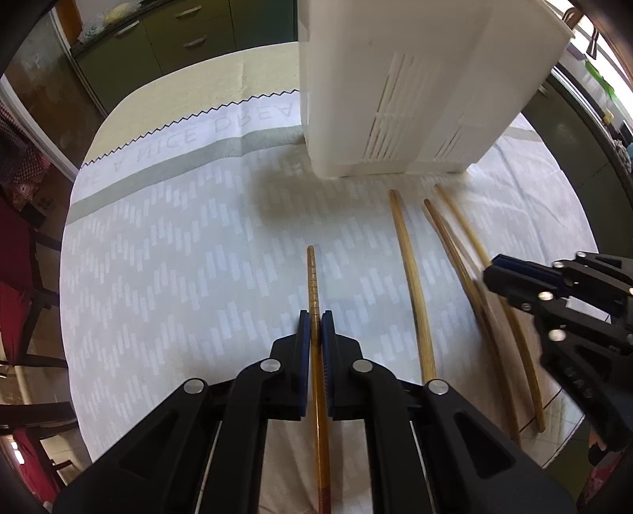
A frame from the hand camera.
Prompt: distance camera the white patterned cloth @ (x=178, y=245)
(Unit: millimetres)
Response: 140 mm

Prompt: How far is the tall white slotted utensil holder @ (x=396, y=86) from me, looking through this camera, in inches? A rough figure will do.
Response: 3 in

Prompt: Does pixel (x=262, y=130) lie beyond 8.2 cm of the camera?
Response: Yes

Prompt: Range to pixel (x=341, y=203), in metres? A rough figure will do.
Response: 0.15 m

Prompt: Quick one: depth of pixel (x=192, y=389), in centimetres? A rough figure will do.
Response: 6 cm

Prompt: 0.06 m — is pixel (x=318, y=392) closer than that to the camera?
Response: No

